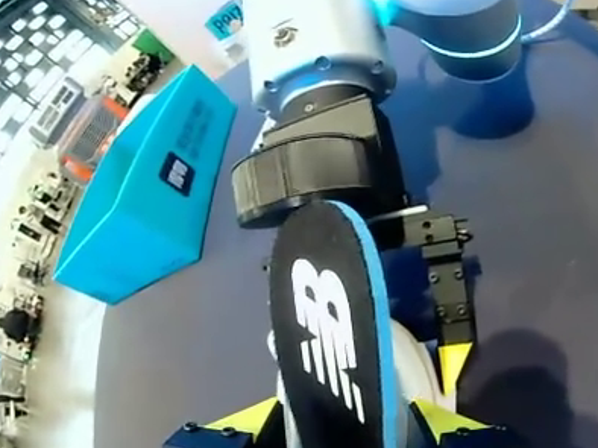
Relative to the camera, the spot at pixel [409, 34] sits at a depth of 45 cm.
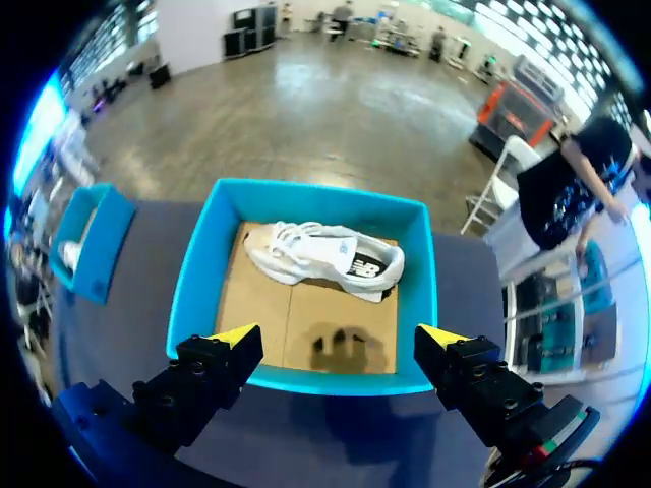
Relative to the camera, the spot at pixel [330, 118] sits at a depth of 192 cm.
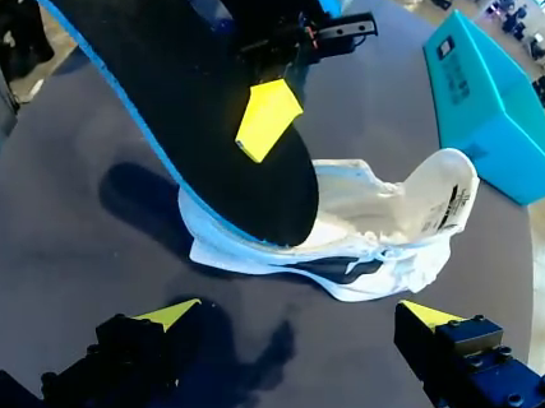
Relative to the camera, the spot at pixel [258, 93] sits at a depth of 13 cm.
